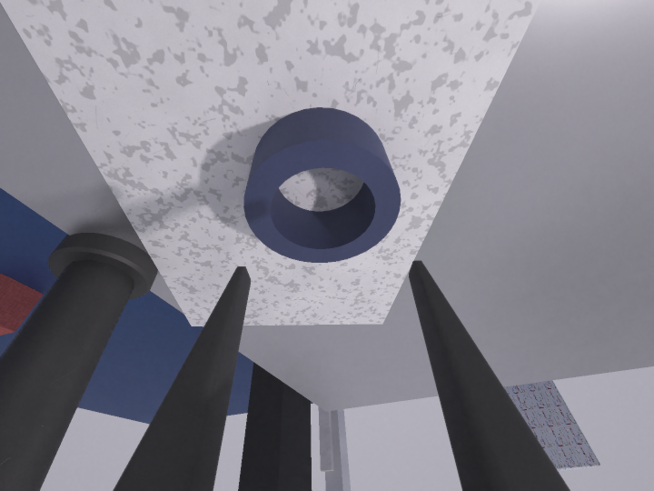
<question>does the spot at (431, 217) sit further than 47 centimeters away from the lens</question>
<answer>No</answer>
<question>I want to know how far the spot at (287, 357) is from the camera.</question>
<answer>52.4 centimeters</answer>
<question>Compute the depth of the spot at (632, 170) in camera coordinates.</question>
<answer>24.9 centimeters</answer>
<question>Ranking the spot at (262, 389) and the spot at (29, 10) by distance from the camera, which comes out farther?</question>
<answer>The spot at (262, 389)</answer>
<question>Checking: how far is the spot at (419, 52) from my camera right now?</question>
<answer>17.1 centimeters</answer>
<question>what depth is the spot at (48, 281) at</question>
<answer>177.8 centimeters</answer>
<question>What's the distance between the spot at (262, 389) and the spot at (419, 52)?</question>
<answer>206.9 centimeters</answer>
